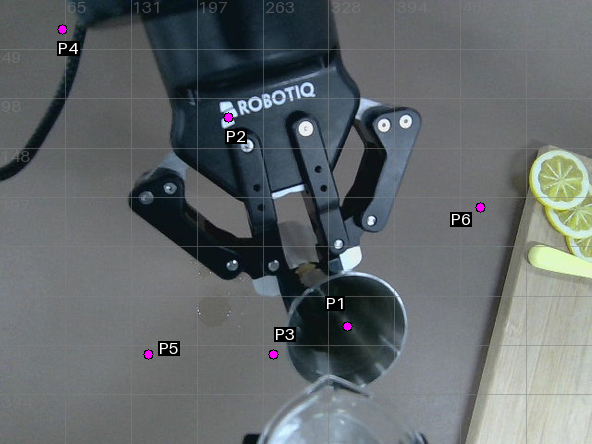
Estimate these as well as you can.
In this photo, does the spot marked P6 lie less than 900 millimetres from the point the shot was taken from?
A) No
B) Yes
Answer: B
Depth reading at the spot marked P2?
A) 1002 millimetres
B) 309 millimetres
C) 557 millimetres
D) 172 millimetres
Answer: D
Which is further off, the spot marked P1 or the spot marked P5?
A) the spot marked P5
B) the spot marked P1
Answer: A
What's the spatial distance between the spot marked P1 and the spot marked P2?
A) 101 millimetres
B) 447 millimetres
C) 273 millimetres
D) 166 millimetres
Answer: A
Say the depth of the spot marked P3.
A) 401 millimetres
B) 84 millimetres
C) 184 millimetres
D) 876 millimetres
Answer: A
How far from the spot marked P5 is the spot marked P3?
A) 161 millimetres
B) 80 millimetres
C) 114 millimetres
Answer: C
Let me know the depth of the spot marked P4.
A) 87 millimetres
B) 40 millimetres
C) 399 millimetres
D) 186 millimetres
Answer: C
